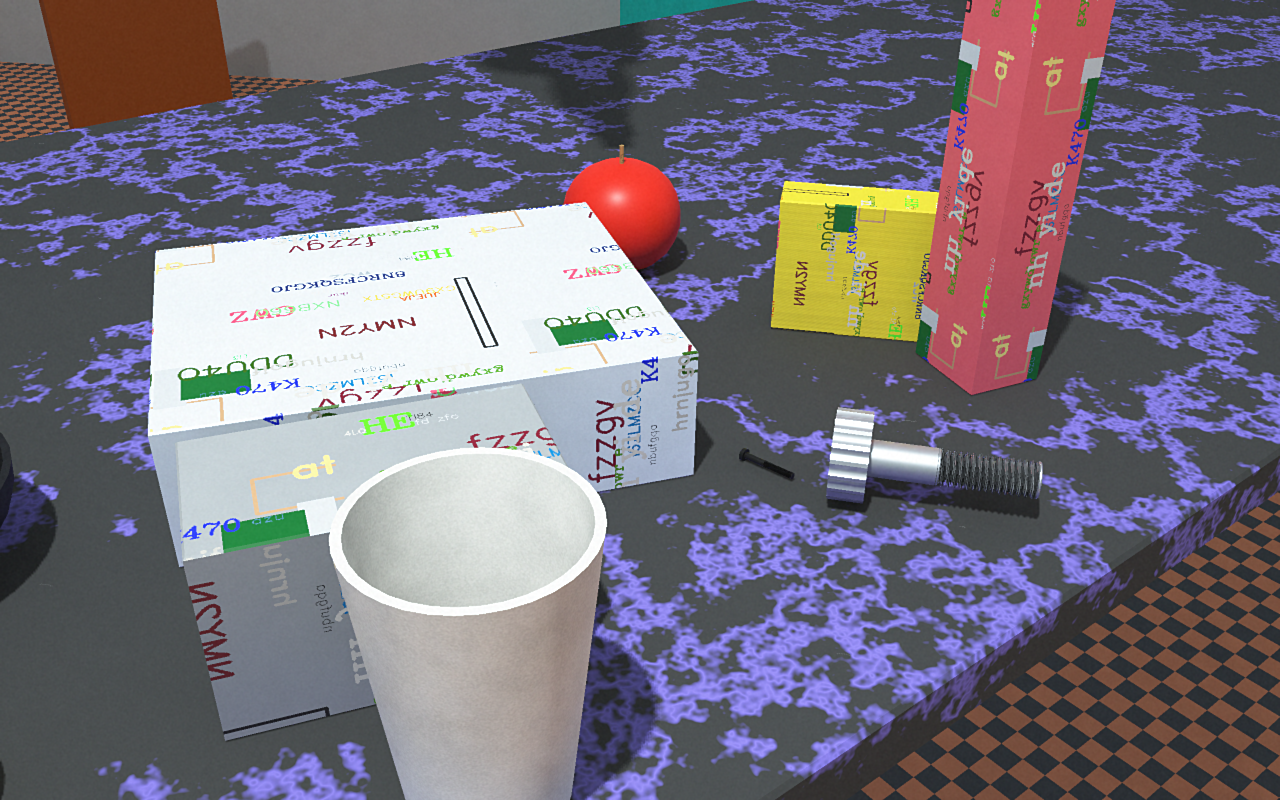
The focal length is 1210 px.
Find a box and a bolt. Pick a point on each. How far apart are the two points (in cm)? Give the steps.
Box: pixel (852, 260), depth ~ 60.9 cm
Bolt: pixel (764, 463), depth ~ 52.4 cm
Offset in the image plane ~ 11.2 cm
Depth offset = 60.9 - 52.4 = 8.5 cm
Straight-line distance = sqrt(offset in the image plane**2 + depth offset**2) = sqrt(11.2**2 + 8.5**2) = 14.1 cm
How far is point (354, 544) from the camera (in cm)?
33.1
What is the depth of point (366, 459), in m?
0.396
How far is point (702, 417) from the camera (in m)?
0.562
